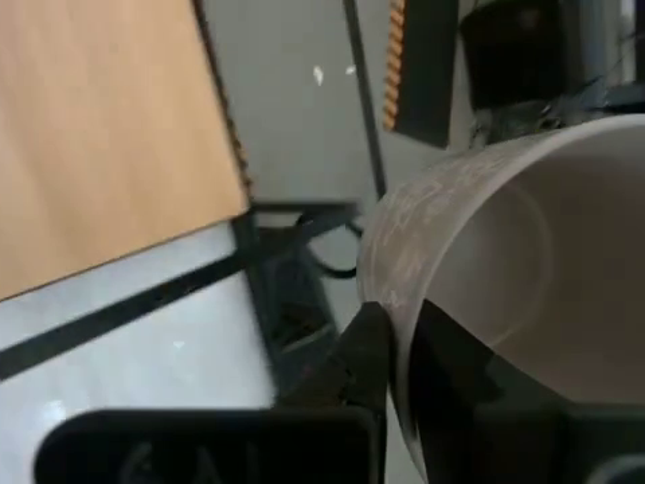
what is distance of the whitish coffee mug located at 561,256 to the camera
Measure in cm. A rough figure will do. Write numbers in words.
fifteen centimetres
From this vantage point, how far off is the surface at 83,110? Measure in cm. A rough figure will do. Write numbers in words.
twenty-nine centimetres
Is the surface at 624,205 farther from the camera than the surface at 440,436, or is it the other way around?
the surface at 624,205
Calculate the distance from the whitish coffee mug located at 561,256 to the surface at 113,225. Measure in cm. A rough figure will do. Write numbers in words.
twenty-seven centimetres
